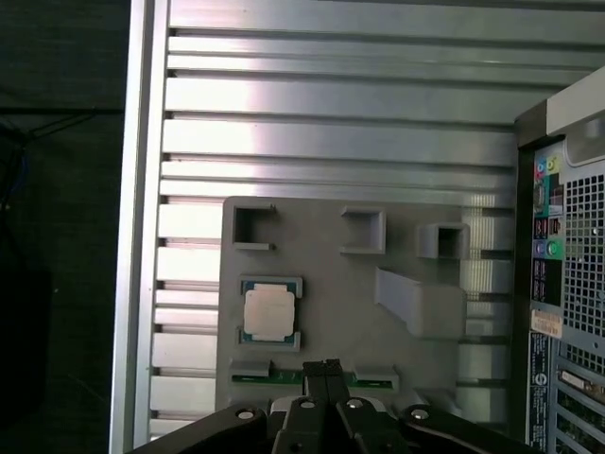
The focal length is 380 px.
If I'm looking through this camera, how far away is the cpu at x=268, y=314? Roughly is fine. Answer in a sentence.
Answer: The camera sees the cpu at x=268, y=314 at a depth of 32 cm.
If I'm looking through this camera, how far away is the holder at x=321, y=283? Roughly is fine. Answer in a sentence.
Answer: The camera sees the holder at x=321, y=283 at a depth of 34 cm.
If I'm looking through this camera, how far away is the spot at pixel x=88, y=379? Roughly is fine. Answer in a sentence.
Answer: The camera sees the spot at pixel x=88, y=379 at a depth of 118 cm.
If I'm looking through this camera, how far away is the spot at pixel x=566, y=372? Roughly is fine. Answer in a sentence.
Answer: The camera sees the spot at pixel x=566, y=372 at a depth of 30 cm.
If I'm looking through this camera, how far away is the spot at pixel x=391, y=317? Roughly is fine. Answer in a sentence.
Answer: The camera sees the spot at pixel x=391, y=317 at a depth of 34 cm.
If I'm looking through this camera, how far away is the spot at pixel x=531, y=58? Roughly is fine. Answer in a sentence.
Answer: The camera sees the spot at pixel x=531, y=58 at a depth of 35 cm.
